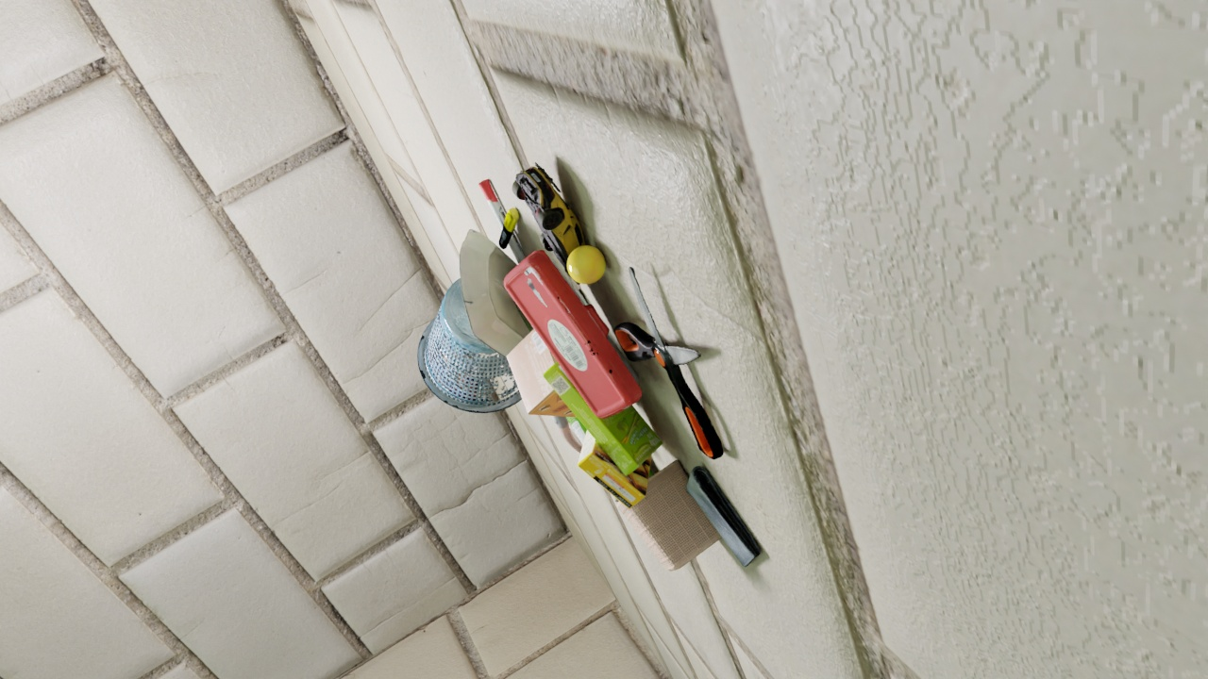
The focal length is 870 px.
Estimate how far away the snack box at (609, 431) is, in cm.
104.6
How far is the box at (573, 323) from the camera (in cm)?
98.8
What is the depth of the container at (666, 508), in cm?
110.3
